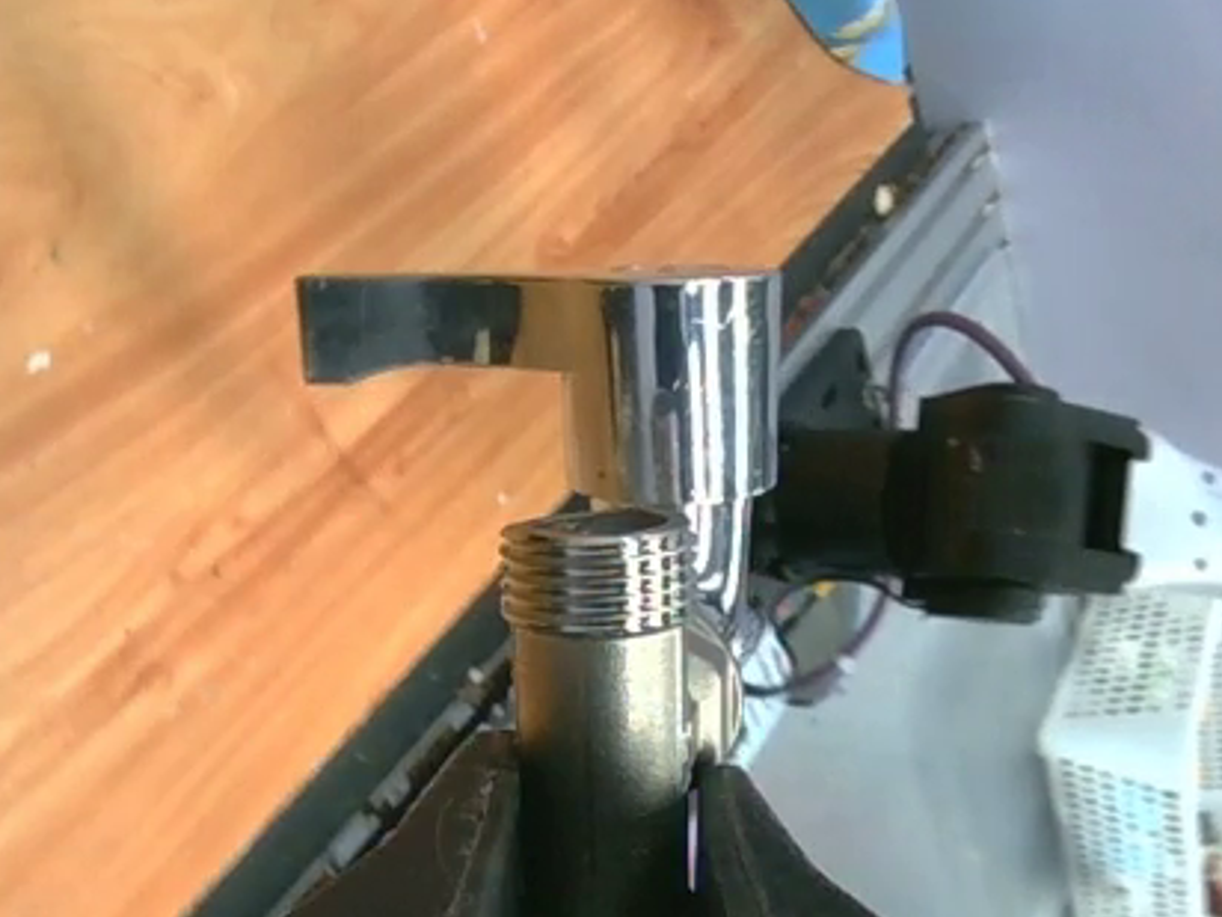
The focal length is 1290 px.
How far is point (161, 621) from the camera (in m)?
0.328
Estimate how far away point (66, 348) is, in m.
0.302
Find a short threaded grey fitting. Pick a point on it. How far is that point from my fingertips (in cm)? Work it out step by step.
Where the fingertips would meet: pixel (615, 781), depth ≈ 14.9 cm
Short threaded grey fitting: pixel (606, 758), depth ≈ 12.6 cm
Forward = object depth - fingertip depth = 12.6 - 14.9 = -2.3 cm
Right of the fingertips ≈ -0.1 cm
Down from the fingertips ≈ -0.5 cm
Total distance = sqrt(forward^2 + right^2 + down^2) = sqrt((-2.3)^2 + (-0.1)^2 + (-0.5)^2) = 2.4 cm
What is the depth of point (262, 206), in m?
0.342
